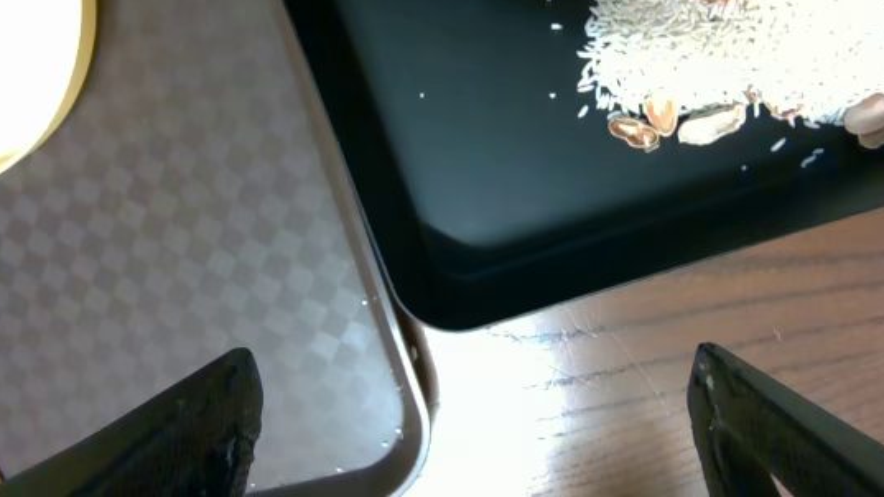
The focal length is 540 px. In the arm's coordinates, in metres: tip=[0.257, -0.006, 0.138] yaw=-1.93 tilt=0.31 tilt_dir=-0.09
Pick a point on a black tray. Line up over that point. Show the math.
Black tray: at (525, 214)
Spot straight below the gripper: (493, 234)
Error right in the image ≈ 0.014 m
Error up in the image ≈ 0.008 m
Image right, in the arm's axes = (cos(yaw), sin(yaw)) = (cos(-1.93), sin(-1.93)) = (-0.352, -0.936)
Image up, in the arm's axes = (-sin(yaw), cos(yaw)) = (0.936, -0.352)
Move = error right · image right + error up · image up = 0.014 · (-0.352, -0.936) + 0.008 · (0.936, -0.352) = (0.003, -0.016) m
Target = tip + move = (0.257, -0.006) + (0.003, -0.016) = (0.260, -0.022) m
Distance to move = √(0.003² + (-0.016)²) = 0.016 m
Lined up already (within 0.02 m)? 0.016 < 0.02, so yes
